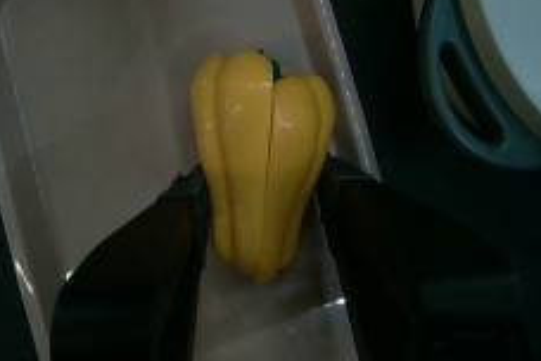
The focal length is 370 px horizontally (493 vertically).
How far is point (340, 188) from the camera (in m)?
0.12
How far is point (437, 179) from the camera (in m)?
0.16
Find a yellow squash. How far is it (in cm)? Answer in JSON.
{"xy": [262, 150], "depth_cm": 11.6}
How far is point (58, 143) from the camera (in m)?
0.16
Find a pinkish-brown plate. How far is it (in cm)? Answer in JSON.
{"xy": [84, 46], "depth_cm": 16.1}
